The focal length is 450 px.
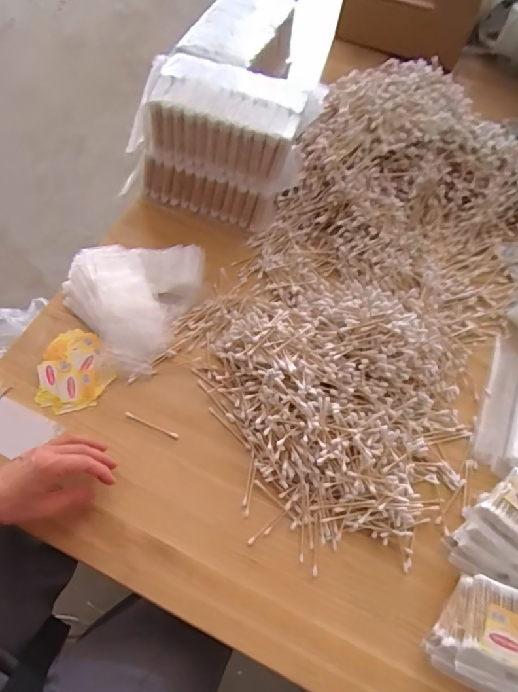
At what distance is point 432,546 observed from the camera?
47.2cm

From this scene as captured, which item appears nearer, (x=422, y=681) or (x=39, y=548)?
(x=422, y=681)

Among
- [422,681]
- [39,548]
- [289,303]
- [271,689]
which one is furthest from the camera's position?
[271,689]

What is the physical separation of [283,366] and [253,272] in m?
0.191

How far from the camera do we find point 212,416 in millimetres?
521

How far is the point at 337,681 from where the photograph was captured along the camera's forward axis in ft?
1.266

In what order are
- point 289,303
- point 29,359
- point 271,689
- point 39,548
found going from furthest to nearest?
point 271,689
point 289,303
point 29,359
point 39,548

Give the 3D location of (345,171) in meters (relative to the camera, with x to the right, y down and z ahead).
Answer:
(0.113, -0.233, 0.714)

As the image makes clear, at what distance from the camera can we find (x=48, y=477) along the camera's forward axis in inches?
14.91

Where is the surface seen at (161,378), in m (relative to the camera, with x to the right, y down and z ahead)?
(-0.119, 0.041, 0.539)

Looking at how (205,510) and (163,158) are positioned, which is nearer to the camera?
(205,510)

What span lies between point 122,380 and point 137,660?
0.304m

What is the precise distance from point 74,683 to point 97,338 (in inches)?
14.71

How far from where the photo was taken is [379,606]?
0.435 metres

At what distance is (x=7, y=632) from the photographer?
38.8 cm

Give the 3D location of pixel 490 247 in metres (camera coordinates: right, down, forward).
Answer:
(0.331, -0.132, 0.756)

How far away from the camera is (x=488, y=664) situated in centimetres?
37.0

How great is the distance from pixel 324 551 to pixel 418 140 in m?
0.578

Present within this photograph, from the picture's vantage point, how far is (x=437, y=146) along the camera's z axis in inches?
30.02

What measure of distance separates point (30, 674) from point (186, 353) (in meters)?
0.380

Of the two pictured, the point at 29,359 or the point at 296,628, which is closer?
the point at 296,628

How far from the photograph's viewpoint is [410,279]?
663 millimetres

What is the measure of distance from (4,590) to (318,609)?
1.087 feet
